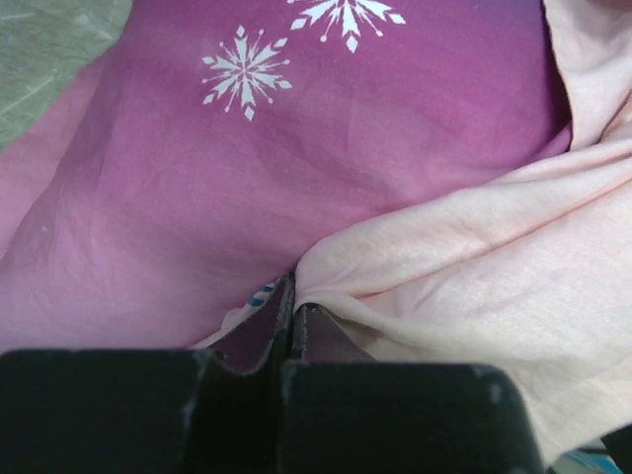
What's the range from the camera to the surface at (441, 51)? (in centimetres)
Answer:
The surface at (441, 51) sits about 16.4 cm away.
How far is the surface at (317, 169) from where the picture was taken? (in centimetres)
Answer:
Depth: 15.8 cm.
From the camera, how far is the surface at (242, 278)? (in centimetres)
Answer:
The depth is 16.9 cm.
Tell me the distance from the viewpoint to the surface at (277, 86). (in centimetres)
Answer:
Somewhere near 16.2 cm.
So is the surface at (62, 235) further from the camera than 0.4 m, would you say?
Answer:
Nope.
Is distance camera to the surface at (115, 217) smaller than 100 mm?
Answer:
Nope.
